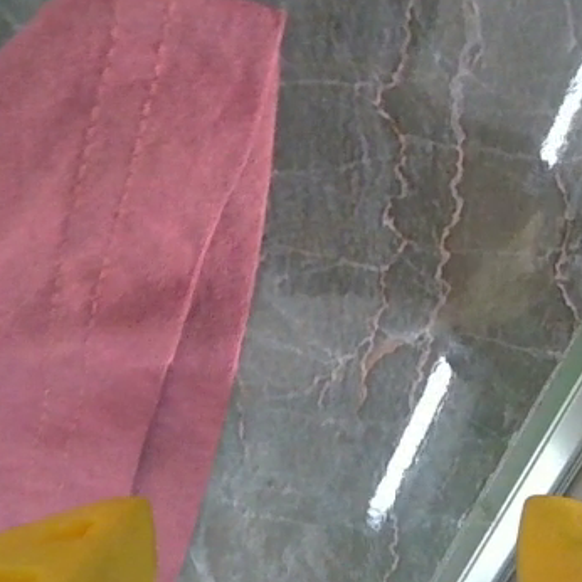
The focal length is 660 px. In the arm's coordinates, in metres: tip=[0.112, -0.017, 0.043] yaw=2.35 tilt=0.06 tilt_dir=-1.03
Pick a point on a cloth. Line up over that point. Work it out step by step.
Cloth: pixel (27, 238)
Spot straight below the gripper: (347, 390)
Error right in the picture ≈ -0.054 m
Error up in the picture ≈ 0.031 m
Picture right, in the arm's axes = (cos(yaw), sin(yaw)) = (cos(2.35), sin(2.35)) = (-0.703, 0.711)
Picture up, in the arm's axes = (-sin(yaw), cos(yaw)) = (-0.711, -0.703)
Move = error right × picture right + error up × picture up = -0.054 × (-0.703, 0.711) + 0.031 × (-0.711, -0.703) = (0.016, -0.060) m
New position = tip + move = (0.112, -0.017) + (0.016, -0.060) = (0.128, -0.077) m
Length of the move = √(0.016² + (-0.060)²) = 0.062 m
Already lined up (within 0.02 m)? 0.062 ≥ 0.02, so no
